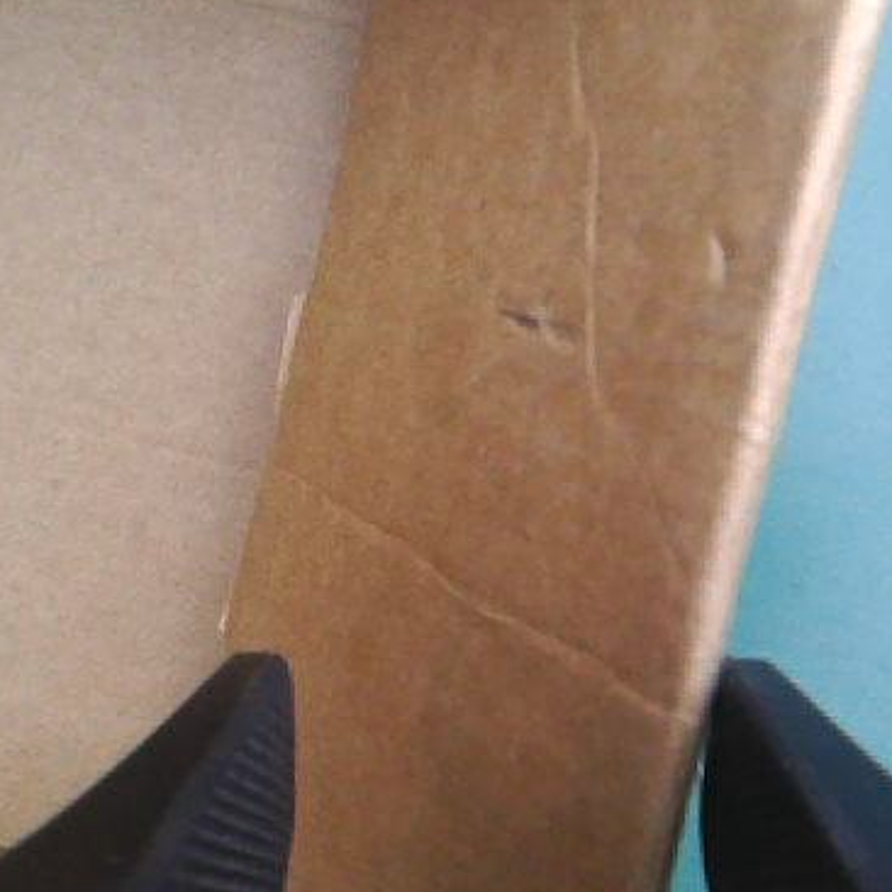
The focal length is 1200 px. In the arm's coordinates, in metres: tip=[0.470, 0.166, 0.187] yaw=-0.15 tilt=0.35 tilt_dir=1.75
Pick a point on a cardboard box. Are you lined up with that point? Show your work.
Cardboard box: pixel (25, 140)
Going straight down, the gripper lands at: (504, 722)
Error right in the picture ≈ -0.098 m
Error up in the picture ≈ 0.078 m
Picture right, in the arm's axes = (cos(yaw), sin(yaw)) = (cos(-0.15), sin(-0.15)) = (0.989, -0.149)
Picture up, in the arm's axes = (-sin(yaw), cos(yaw)) = (0.149, 0.989)
Move = error right × picture right + error up × picture up = -0.098 × (0.989, -0.149) + 0.078 × (0.149, 0.989) = (-0.085, 0.092) m
Target = tip + move = (0.470, 0.166) + (-0.085, 0.092) = (0.385, 0.258) m
Distance to move = √((-0.085)² + 0.092²) = 0.125 m
Lined up (within 0.02 m)? 0.125 ≥ 0.02, so no
